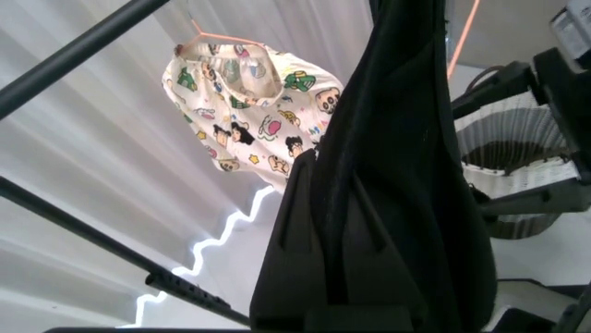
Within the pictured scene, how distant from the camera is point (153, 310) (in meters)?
1.42

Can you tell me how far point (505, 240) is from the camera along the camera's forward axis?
1.06 metres

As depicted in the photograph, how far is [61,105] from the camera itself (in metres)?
0.90

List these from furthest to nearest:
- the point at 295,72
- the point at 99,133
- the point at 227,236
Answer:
the point at 227,236 > the point at 99,133 > the point at 295,72

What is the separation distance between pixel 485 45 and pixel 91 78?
176.4cm

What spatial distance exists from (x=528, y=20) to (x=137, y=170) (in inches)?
70.34

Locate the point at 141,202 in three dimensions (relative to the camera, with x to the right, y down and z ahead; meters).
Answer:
(-0.612, 0.138, 1.214)

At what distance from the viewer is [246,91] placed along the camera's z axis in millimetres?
530

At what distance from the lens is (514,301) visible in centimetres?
74.4

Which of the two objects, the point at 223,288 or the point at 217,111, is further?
the point at 223,288

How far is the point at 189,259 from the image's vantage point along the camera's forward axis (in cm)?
149.7

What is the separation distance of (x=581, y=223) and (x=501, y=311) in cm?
56.7

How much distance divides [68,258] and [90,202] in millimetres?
250

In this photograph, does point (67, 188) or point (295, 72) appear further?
point (67, 188)

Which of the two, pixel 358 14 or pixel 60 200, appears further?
pixel 358 14

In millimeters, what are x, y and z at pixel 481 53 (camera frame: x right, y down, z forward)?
(1000, -608, 1580)

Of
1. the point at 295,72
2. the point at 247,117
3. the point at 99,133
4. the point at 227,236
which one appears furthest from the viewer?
the point at 227,236

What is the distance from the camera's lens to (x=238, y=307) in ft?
4.28

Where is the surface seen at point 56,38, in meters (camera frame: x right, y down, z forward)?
(-0.633, -0.347, 0.797)

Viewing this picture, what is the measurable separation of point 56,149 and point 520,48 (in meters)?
1.97

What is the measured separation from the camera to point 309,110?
1.714ft

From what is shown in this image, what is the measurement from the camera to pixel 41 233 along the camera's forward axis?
40.47 inches

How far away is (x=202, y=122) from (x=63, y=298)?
1102 mm
